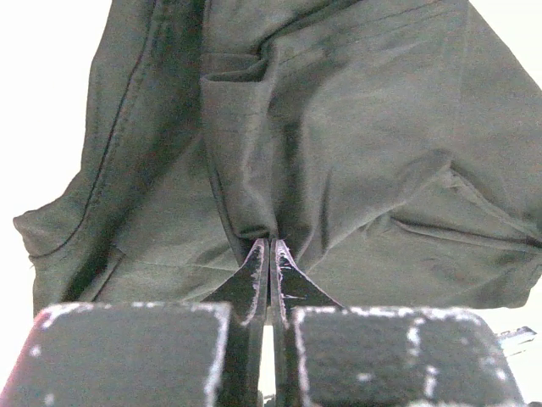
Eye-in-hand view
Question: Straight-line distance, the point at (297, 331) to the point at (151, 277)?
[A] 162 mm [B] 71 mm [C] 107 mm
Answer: [A] 162 mm

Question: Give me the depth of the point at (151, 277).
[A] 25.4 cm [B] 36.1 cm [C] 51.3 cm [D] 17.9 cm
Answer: [D] 17.9 cm

